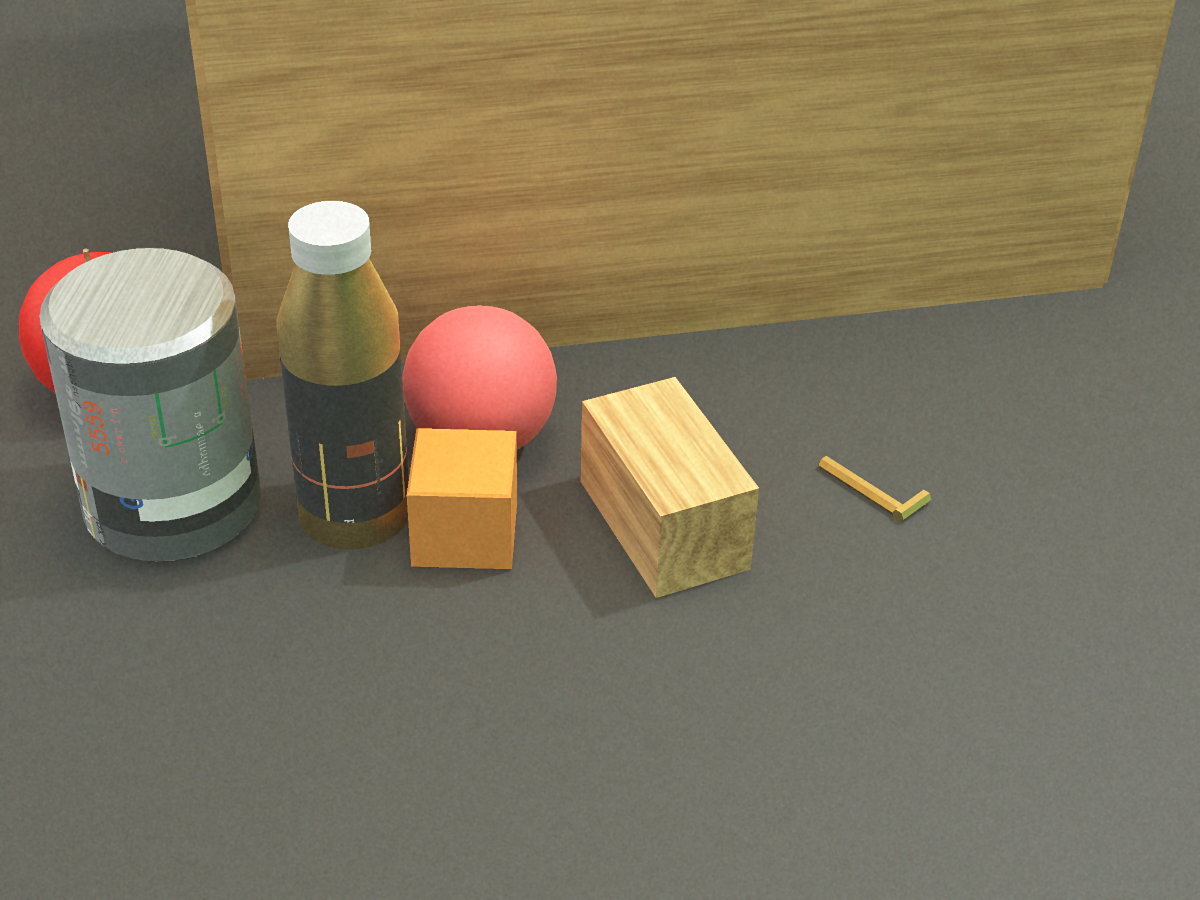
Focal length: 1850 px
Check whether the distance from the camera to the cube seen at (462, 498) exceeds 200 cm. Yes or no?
No.
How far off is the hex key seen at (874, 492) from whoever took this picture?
79.2 cm.
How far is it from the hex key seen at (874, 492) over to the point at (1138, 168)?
32.6 cm.
